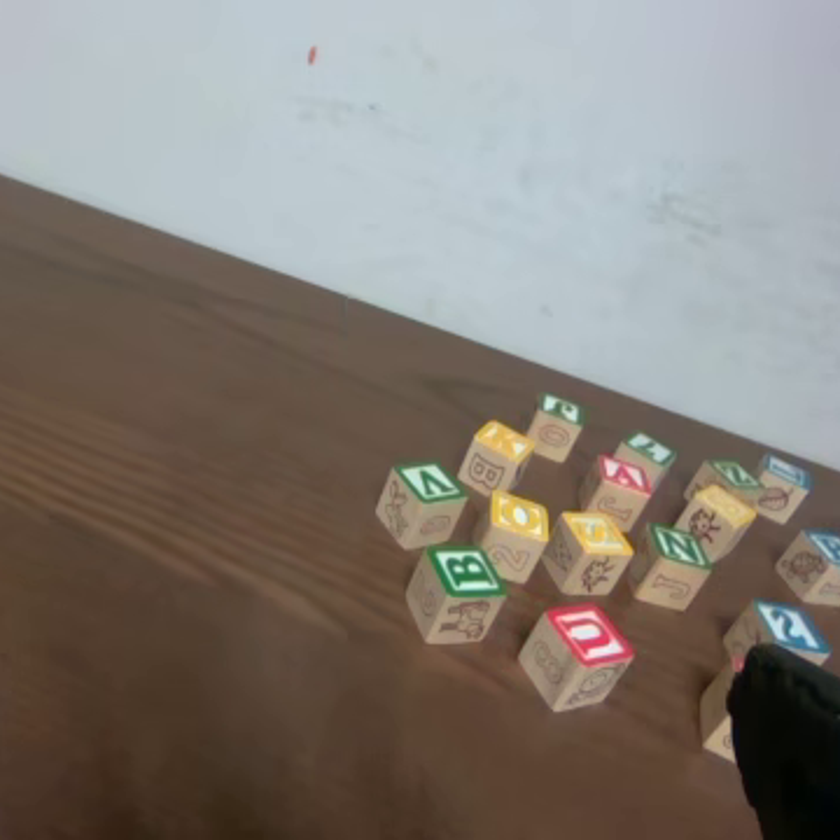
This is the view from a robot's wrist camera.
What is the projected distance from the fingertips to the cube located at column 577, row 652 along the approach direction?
0.164 metres
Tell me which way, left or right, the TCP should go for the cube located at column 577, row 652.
right
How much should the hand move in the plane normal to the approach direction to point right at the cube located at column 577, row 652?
0.092 metres to the right; 0.148 metres down
